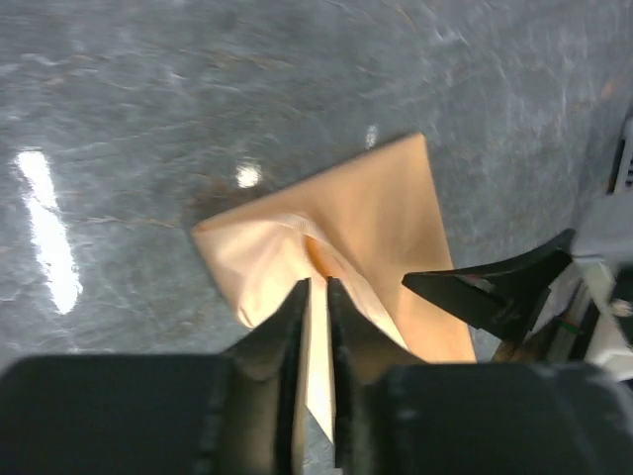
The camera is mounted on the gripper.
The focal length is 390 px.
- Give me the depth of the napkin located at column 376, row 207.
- 28.1 cm.
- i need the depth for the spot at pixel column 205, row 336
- 26.2 cm.
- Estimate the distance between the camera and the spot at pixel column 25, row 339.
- 21.5 cm.
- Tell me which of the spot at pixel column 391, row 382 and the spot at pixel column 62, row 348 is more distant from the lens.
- The spot at pixel column 62, row 348.
